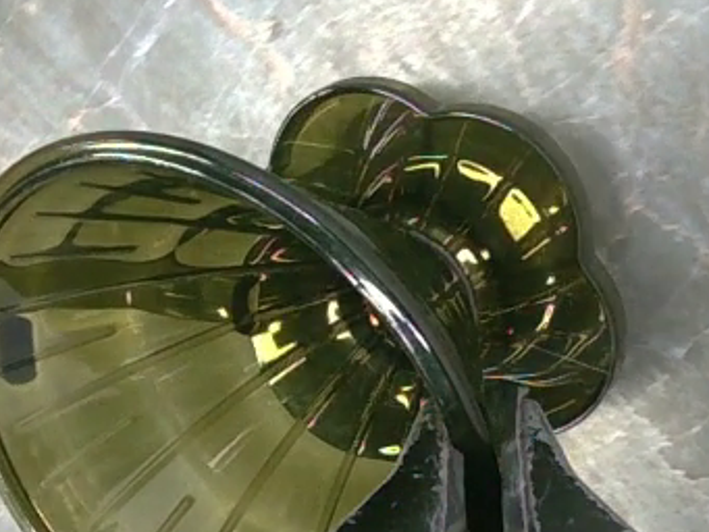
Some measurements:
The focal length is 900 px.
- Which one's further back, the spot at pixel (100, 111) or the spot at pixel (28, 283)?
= spot at pixel (100, 111)
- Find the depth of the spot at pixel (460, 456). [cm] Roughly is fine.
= 11
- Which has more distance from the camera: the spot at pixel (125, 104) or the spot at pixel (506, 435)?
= spot at pixel (125, 104)
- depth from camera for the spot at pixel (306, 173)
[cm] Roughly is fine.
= 20
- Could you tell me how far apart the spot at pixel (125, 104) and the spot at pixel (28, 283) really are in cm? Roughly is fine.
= 9
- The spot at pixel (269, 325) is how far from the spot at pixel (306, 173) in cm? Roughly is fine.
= 3
